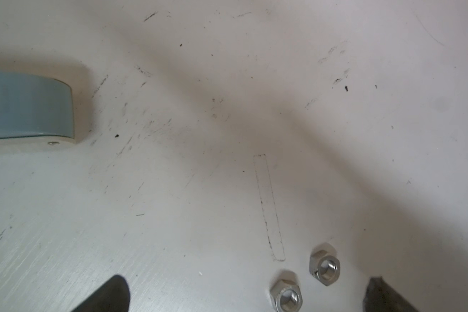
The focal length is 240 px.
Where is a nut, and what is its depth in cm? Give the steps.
Location: (285, 292)
Edges: (272, 301), (301, 294)
Size in pixels = √((301 − 272)² + (301 − 294)²) = 30 px
Real size ≈ 2.6 cm
Distance from the camera = focal length × real size / size in pixels = 240 × 2.6 / 30 = 20.8 cm
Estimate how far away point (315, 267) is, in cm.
21.2
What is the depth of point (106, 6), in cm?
19.4
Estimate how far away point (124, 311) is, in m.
0.093
